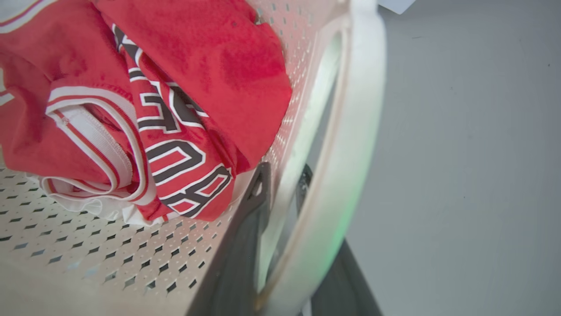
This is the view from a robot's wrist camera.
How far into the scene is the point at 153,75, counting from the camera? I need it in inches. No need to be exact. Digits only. 6
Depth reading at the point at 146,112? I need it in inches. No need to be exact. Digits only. 6
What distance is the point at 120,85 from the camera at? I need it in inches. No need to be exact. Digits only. 6
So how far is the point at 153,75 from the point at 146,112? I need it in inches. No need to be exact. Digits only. 1
